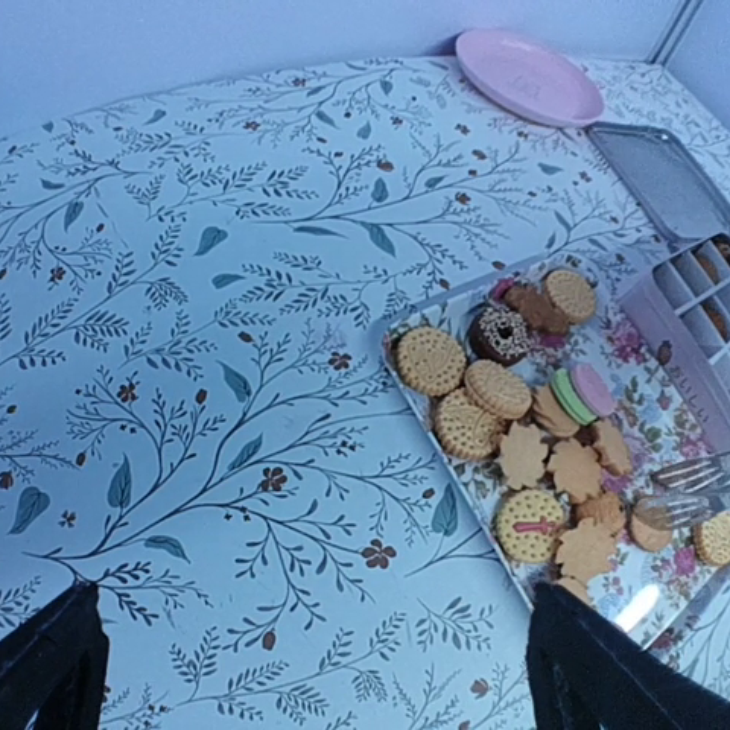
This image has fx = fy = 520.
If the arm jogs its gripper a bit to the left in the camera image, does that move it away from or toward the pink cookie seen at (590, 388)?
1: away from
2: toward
1

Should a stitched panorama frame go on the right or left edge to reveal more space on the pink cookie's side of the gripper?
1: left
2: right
2

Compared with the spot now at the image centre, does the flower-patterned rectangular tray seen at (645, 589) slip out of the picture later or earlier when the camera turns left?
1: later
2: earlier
2

